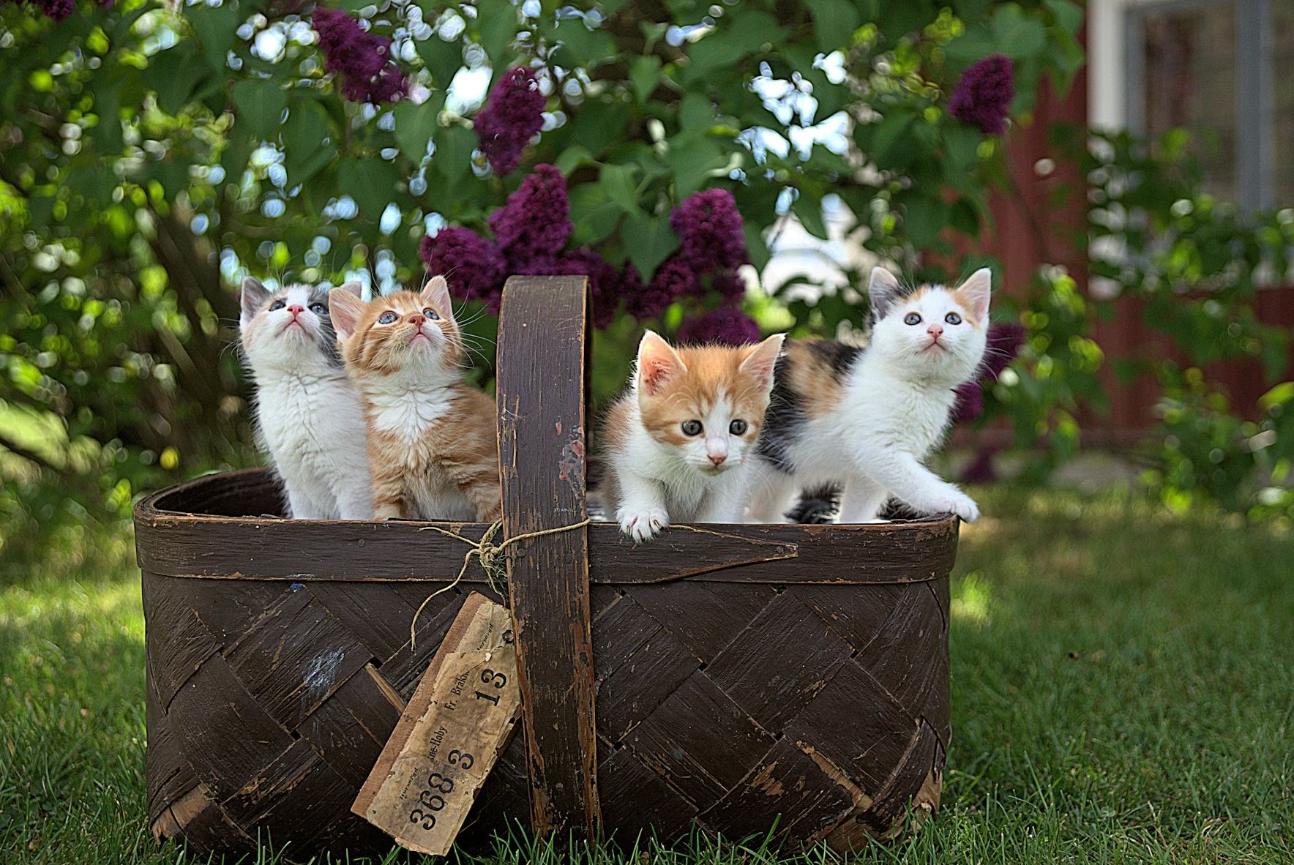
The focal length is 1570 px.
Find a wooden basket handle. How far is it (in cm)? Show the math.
Pixel: (550, 556)
Edges: (535, 276), (562, 831)
Span in the image = √((562 - 535)² + (831 - 276)²) = 556 px
True span ≈ 31.6 cm
Distance = focal length · true span / span in the image = 1570 · 31.6 / 556 = 89.2 cm
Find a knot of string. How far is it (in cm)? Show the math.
Pixel: (485, 558)
Edges: (409, 622), (588, 517)
Span in the image = √((588 - 409)² + (622 - 517)²) = 208 px
True span ≈ 11.9 cm
Distance = focal length · true span / span in the image = 1570 · 11.9 / 208 = 89.8 cm
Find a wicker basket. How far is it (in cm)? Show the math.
Pixel: (594, 645)
Edges: (148, 632), (943, 665)
Span in the image = √((943 - 148)² + (665 - 632)²) = 796 px
True span ≈ 46.9 cm
Distance = focal length · true span / span in the image = 1570 · 46.9 / 796 = 92.5 cm
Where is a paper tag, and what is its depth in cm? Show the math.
Pixel: (446, 732)
Edges: (400, 843), (501, 605)
Span in the image = √((501 - 400)² + (843 - 605)²) = 259 px
True span ≈ 15.0 cm
Distance = focal length · true span / span in the image = 1570 · 15.0 / 259 = 90.9 cm
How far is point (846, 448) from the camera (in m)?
1.04
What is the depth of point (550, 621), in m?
0.89
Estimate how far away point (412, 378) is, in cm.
99.6
